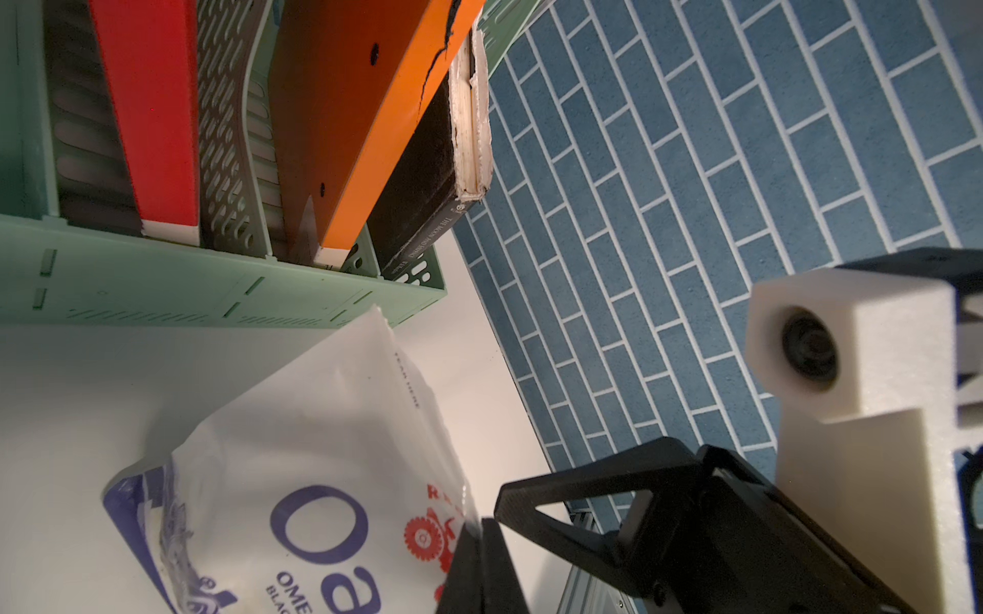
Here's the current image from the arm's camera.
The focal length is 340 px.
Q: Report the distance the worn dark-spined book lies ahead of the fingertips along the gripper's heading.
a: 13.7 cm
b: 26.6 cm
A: a
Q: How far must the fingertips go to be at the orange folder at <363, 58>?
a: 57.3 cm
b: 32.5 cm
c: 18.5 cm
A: c
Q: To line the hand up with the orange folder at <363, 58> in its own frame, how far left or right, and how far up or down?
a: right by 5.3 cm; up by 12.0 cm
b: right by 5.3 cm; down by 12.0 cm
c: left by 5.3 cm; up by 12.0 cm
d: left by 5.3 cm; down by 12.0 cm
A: c
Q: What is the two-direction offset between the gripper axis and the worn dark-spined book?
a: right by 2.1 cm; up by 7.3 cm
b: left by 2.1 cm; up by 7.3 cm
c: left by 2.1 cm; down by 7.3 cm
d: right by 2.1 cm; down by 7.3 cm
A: b
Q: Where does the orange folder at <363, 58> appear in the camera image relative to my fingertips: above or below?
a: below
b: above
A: b
